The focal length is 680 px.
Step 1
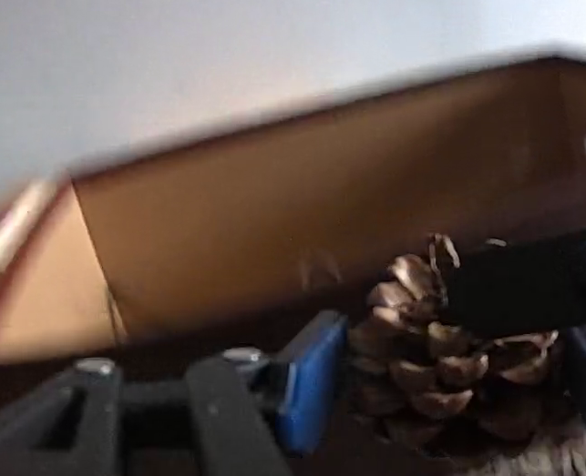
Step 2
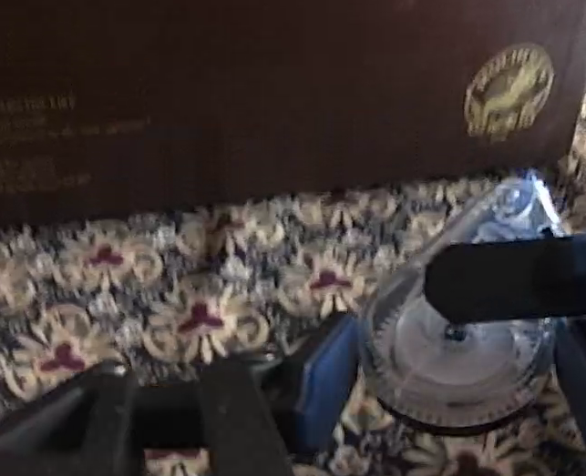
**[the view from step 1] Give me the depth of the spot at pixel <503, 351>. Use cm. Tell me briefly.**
About 13 cm from the camera.

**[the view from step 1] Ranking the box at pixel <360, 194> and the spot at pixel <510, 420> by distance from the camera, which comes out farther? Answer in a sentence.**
The box at pixel <360, 194> is more distant.

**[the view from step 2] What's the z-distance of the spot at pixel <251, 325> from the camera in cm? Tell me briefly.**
Approximately 25 cm.

